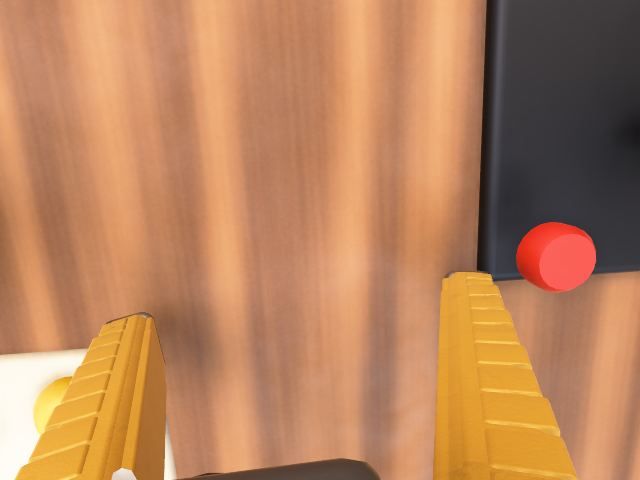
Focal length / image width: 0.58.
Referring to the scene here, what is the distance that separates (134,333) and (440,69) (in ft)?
0.529

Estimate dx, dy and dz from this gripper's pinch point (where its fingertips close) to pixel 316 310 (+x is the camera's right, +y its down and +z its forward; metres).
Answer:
(0.006, -0.001, 0.016)

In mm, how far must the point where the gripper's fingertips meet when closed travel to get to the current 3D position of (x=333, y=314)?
22

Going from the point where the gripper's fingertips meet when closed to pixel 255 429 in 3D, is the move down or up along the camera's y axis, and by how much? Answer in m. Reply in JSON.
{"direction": "down", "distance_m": 0.062}

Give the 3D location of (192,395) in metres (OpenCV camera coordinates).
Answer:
(-0.063, 0.077, 0.188)

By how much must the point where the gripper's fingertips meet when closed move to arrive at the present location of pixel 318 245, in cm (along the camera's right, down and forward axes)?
(0.7, -3.3, 0.9)

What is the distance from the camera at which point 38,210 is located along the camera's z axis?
0.165m

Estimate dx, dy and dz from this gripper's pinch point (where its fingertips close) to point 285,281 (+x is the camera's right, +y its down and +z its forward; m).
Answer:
(-0.008, -0.016, 0.012)

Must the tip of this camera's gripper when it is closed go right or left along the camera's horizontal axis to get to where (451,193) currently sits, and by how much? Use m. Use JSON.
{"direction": "right", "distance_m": 0.068}

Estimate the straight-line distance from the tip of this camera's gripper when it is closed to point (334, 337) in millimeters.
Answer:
28

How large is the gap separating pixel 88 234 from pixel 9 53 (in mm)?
77

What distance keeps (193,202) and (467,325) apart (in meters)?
0.121

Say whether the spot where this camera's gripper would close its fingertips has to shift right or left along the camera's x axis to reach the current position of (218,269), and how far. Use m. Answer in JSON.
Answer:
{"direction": "left", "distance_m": 0.039}

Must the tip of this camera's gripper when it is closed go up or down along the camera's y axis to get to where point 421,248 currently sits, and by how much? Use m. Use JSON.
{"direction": "up", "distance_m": 0.031}

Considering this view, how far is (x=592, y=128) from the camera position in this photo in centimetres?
16.1

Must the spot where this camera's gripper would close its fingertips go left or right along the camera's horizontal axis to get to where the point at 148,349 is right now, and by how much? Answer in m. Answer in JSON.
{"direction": "left", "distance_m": 0.051}

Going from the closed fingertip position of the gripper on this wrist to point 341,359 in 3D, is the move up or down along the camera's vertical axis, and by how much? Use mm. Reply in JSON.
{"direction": "down", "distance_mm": 24}

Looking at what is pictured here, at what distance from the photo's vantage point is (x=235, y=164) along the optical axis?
16.5cm

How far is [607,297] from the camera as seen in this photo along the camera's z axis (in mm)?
188

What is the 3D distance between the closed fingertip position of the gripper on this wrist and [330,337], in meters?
0.027
